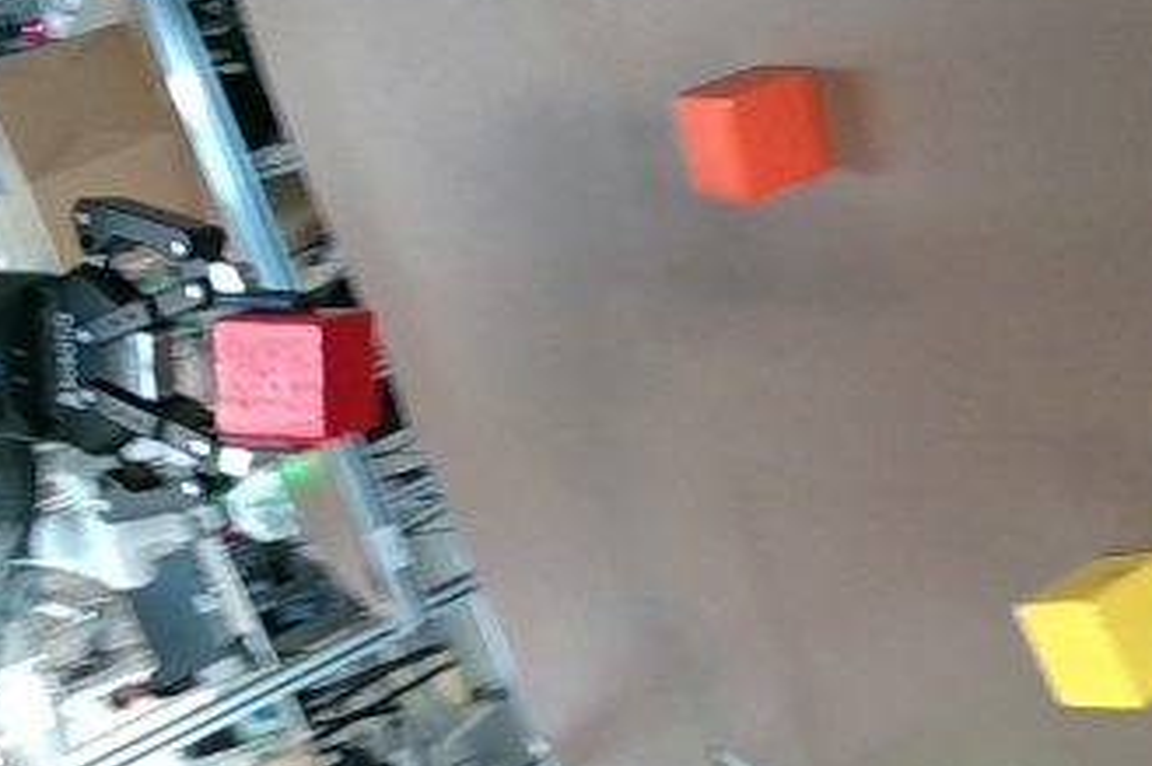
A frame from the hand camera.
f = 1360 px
Q1. Viewed from the camera, which direction does the red block seen at (274, 407) move if it trades places with the orange cube seen at (754, 138): left or right? Format: JSON
A1. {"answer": "right"}

Q2. Sweeping a vertical line from the image's left edge toward its right, would it reach the orange cube seen at (754, 138) before the red block seen at (274, 407)? Format: JSON
A2. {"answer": "no"}

Q3. Measuring distance in pixels from the image's bottom edge, which of the orange cube seen at (754, 138) or the red block seen at (274, 407) is farther? Format: JSON
A3. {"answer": "the orange cube"}

Q4. With y pointing up, when moving the mouse from the orange cube seen at (754, 138) to the red block seen at (274, 407), is the vertical offset positive or negative? Format: JSON
A4. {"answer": "negative"}

